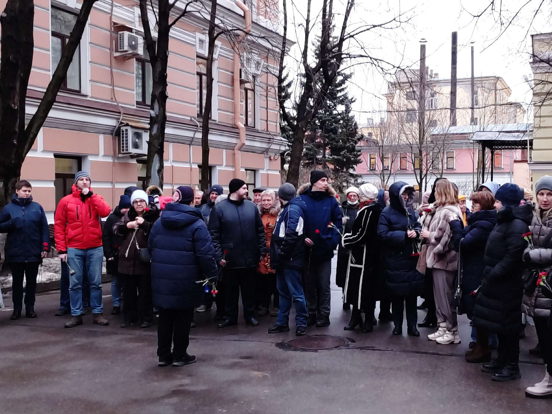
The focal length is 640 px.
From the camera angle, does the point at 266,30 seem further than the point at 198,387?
Yes

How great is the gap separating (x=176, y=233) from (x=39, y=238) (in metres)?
3.31

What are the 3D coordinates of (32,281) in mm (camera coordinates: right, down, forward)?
(-3377, 1039, 9037)

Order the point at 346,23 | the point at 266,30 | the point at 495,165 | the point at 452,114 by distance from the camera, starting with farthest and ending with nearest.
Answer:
the point at 495,165, the point at 452,114, the point at 266,30, the point at 346,23

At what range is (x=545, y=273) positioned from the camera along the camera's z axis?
512 centimetres

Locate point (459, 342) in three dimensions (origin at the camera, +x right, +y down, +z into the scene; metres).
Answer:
(2.09, 1.54, 7.23)

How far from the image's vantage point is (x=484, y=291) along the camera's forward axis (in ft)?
19.1

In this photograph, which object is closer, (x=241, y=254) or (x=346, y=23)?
(x=241, y=254)

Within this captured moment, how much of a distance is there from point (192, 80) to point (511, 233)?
15513 mm

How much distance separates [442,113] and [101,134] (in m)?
34.5

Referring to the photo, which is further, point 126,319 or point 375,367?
point 126,319

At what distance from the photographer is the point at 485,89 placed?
52863 millimetres

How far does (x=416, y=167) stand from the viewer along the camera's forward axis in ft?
138

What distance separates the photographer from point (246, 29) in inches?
767

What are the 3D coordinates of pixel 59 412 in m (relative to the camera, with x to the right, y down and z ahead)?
(-1.71, 1.62, 5.13)

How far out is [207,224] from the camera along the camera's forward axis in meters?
8.94

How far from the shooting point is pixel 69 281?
896cm

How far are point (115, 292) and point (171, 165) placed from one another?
995cm

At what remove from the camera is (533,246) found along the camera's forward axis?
5.56 metres

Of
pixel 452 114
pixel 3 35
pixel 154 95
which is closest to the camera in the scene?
pixel 3 35

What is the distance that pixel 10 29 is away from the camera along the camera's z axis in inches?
403

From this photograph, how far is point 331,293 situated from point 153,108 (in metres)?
5.89

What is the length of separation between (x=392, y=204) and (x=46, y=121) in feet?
32.3
